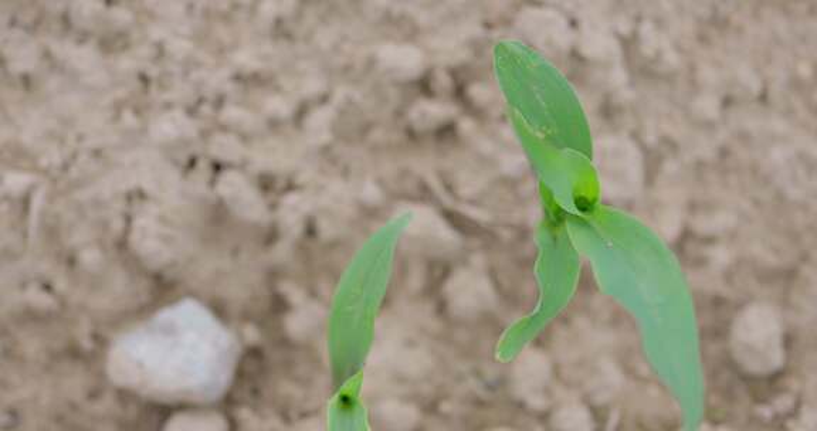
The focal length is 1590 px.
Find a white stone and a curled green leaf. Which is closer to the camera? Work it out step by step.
White stone: at (176, 356), depth ≈ 41.2 cm
Curled green leaf: at (360, 301), depth ≈ 37.2 cm
Depths: 37.2 < 41.2
Answer: curled green leaf
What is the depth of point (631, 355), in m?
0.443
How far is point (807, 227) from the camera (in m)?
0.472
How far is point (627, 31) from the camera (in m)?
0.489
